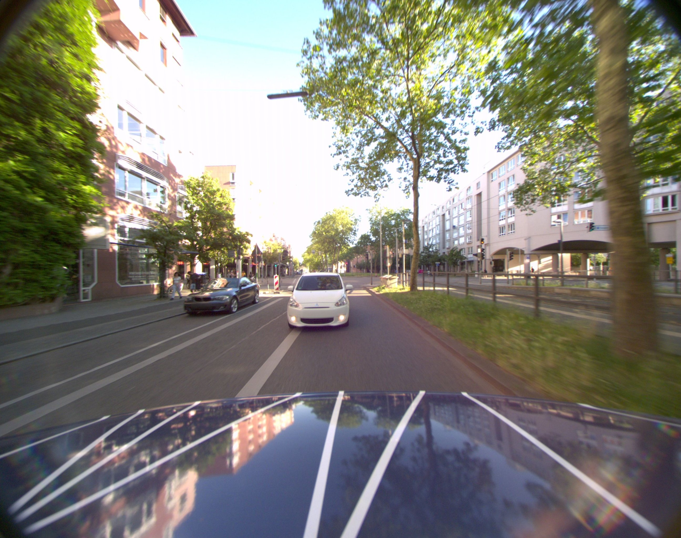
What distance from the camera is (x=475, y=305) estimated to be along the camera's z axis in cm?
746

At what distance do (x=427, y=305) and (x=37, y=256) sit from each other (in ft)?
46.8

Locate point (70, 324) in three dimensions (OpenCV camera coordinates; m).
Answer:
(-9.10, 1.76, 8.03)

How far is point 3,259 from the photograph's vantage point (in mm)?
7948

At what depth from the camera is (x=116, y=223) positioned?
13.7 m

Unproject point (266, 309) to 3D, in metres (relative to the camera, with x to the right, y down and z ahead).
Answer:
(-3.35, 1.66, 10.59)

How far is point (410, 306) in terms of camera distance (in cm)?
904

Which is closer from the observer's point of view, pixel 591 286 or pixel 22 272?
pixel 591 286

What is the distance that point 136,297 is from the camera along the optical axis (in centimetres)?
1501

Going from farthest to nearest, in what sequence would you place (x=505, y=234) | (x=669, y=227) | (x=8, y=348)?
1. (x=505, y=234)
2. (x=669, y=227)
3. (x=8, y=348)

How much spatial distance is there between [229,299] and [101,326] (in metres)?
3.74

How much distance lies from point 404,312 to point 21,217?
1414 centimetres

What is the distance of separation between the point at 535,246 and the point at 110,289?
48.0 metres

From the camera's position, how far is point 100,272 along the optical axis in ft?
42.2

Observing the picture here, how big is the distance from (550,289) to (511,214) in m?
32.5

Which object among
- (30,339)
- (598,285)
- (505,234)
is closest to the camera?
(598,285)

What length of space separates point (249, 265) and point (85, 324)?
162 ft

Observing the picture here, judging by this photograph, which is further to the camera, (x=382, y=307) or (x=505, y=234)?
(x=505, y=234)

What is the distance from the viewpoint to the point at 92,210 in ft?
33.7

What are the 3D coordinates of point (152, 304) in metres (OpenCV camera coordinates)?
(-9.98, 1.72, 12.63)

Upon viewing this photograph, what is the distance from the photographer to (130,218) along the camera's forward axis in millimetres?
14729

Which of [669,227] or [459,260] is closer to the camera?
[669,227]

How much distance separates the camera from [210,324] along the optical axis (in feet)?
25.7
